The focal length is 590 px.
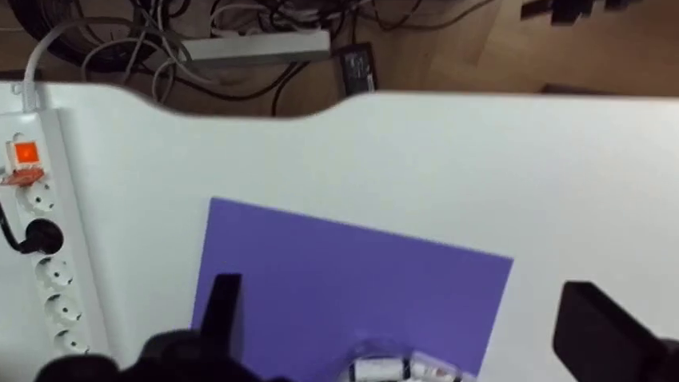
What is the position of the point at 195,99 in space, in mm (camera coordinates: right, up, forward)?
(-353, 223, 1429)

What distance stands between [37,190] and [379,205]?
352mm

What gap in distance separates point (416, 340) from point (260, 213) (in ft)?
0.733

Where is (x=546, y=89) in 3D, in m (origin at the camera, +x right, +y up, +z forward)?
(0.488, 0.240, 1.460)

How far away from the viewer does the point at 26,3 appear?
4.285ft

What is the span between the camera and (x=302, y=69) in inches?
56.01

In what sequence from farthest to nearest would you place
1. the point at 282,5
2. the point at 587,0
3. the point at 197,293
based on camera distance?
the point at 282,5, the point at 197,293, the point at 587,0

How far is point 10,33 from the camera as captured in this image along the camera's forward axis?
1.387 metres

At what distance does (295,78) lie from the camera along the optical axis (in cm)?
142.7

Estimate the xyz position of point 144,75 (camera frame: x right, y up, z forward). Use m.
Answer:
(-0.472, 0.278, 1.407)

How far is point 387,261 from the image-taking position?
627 millimetres

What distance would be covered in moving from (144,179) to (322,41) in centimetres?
81.5

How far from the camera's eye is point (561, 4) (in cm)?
60.9

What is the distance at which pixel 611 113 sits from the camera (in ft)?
1.995

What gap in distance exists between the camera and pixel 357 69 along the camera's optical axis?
1.376 metres

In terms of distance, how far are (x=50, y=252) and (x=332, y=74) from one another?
0.951 meters

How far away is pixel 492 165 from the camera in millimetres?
616

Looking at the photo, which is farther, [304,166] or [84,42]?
[84,42]

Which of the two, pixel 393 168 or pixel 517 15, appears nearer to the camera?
pixel 393 168

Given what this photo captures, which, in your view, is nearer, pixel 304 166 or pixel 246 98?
pixel 304 166

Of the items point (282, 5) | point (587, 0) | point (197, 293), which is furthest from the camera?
point (282, 5)

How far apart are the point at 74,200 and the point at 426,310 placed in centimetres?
39.6

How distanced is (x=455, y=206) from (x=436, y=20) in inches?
35.53
